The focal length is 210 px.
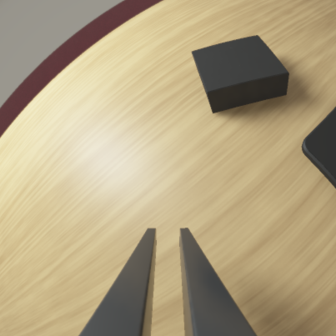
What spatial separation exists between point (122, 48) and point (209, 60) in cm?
19.6

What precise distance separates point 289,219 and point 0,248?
349mm

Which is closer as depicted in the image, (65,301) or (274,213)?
(274,213)

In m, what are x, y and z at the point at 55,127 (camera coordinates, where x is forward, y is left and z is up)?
(0.268, 0.163, 0.059)

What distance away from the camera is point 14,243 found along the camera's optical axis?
0.21 m

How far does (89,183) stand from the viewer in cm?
20.0

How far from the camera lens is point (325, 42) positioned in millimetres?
173

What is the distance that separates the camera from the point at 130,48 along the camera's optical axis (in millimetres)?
288

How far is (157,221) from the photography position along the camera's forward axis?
0.16 meters

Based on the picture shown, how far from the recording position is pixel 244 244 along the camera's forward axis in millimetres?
130

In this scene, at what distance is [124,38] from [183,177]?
29.2 centimetres

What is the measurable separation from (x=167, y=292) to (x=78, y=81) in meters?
0.33

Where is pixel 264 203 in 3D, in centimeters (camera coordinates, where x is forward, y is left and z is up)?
(13.7, -6.9, -2.5)

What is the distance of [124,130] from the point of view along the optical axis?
0.697ft

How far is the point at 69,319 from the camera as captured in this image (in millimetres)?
144

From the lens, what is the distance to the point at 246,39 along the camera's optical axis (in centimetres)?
17.2

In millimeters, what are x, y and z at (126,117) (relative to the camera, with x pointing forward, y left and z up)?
(220, 45, 56)

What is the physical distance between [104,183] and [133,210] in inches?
1.74

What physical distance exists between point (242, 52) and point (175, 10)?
0.781 ft
